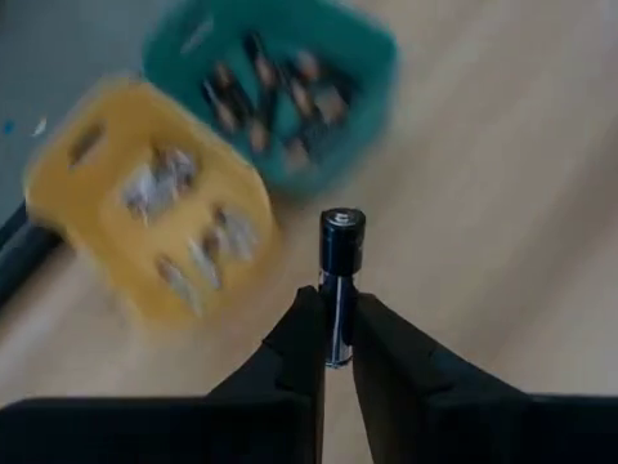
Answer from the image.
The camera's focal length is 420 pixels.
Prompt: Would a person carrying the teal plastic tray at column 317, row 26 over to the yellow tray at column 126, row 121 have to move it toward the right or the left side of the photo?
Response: left

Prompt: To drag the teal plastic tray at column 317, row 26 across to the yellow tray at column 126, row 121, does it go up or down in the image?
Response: down

